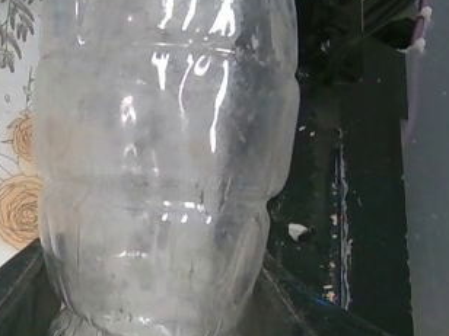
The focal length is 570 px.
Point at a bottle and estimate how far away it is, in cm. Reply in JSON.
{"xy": [168, 90], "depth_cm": 9.2}
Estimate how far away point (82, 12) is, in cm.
9.9
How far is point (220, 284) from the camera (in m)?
0.10
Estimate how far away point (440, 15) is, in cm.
50.3
